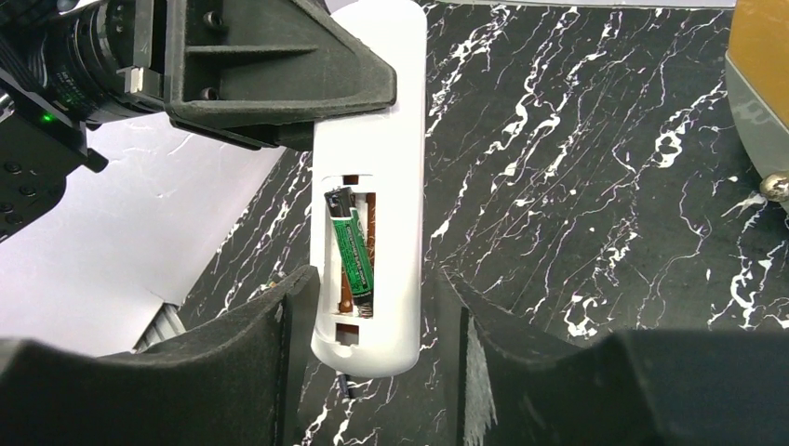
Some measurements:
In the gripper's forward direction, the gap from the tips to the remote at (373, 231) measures 0.011 m.
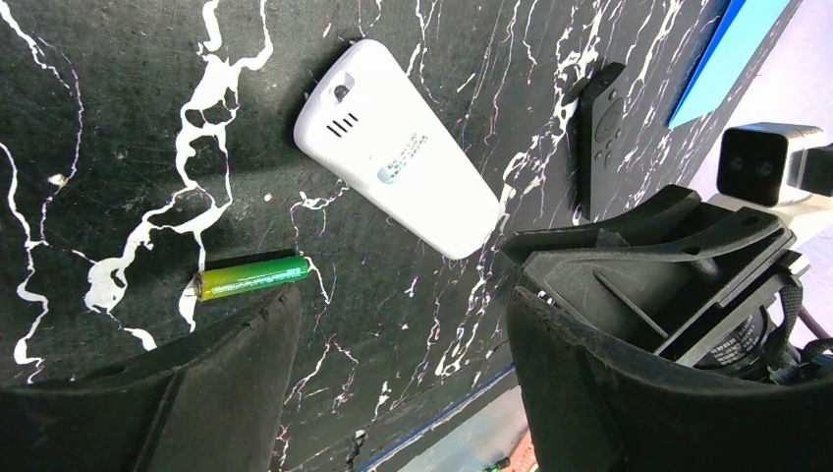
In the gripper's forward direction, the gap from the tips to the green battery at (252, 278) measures 0.010 m.
